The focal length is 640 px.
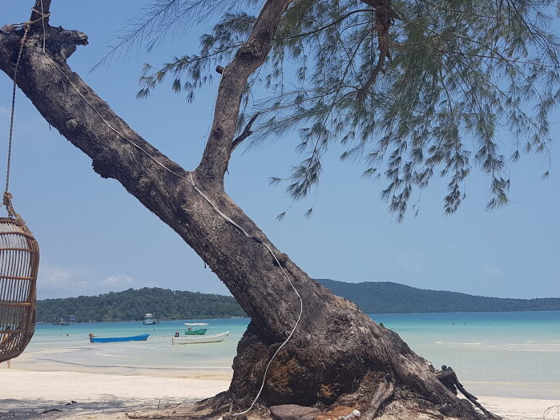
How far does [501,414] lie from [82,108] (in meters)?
5.47

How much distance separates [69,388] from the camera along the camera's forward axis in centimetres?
947

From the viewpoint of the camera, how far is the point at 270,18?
5.41 meters

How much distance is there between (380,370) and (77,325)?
82360mm

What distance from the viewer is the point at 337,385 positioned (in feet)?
15.6

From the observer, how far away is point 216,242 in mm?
4934

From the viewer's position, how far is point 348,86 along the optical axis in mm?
6782

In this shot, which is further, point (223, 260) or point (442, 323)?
point (442, 323)

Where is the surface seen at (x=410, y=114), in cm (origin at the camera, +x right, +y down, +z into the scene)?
(138, -101, 659)

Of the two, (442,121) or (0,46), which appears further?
(442,121)

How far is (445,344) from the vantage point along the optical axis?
91.5ft

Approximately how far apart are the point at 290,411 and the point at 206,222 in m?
1.53

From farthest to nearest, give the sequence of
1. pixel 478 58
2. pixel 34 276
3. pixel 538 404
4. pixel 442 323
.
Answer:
pixel 442 323, pixel 538 404, pixel 478 58, pixel 34 276

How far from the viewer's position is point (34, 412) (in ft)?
19.8

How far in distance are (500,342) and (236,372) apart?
82.4 ft

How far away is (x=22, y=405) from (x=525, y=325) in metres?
50.2

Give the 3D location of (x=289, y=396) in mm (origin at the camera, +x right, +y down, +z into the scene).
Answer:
(76, 1374, 4783)

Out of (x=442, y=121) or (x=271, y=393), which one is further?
(x=442, y=121)

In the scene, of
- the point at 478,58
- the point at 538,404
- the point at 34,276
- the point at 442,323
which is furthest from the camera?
the point at 442,323

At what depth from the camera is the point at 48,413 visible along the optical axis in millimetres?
5881

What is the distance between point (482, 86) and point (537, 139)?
80 cm

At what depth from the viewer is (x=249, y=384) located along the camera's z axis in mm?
4963

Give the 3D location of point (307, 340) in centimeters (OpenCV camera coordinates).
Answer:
(20, 96, 474)
